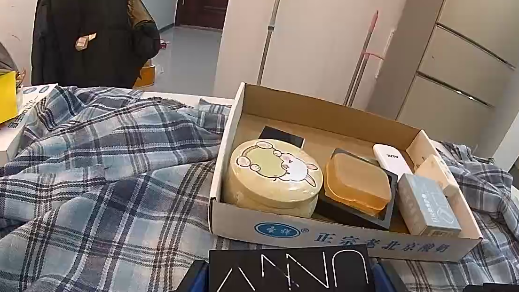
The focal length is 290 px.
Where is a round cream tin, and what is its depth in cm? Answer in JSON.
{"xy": [271, 178], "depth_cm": 19.4}
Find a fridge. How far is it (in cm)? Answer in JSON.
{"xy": [480, 27], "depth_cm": 93.3}
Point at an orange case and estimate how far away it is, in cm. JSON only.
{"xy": [357, 185], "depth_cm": 23.3}
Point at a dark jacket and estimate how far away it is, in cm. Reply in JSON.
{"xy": [81, 27], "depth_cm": 87.6}
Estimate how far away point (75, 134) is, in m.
0.22
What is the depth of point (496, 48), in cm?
98.1
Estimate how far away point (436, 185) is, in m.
0.27
